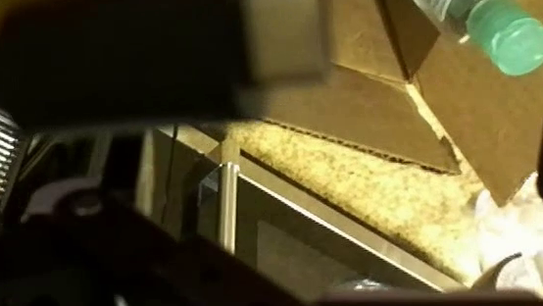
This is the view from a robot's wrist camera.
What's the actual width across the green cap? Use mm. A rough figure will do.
21mm
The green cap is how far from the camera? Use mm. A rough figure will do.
271mm
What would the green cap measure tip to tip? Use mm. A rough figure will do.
33mm
